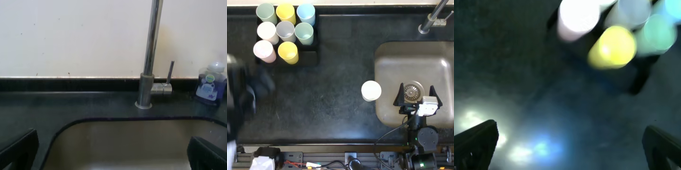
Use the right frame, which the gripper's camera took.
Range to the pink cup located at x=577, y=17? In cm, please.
I'd estimate 27.5 centimetres.

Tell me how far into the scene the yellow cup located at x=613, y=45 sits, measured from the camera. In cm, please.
About 28.8 centimetres from the camera.

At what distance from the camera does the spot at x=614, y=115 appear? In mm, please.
It's 393 millimetres away.

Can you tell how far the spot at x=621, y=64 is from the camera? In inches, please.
I'd say 11.6 inches.

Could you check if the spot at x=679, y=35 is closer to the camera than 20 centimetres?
no

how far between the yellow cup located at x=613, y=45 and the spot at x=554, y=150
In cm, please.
About 25.7 centimetres apart.

